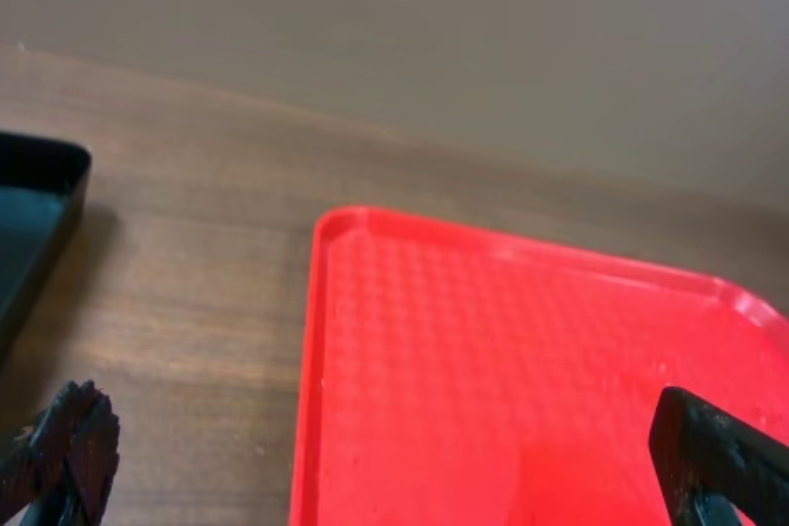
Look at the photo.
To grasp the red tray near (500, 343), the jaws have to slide right.
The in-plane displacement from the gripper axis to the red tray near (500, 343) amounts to 3.0in to the right and 6.1in down.
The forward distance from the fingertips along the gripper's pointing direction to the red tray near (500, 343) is 8.5in.
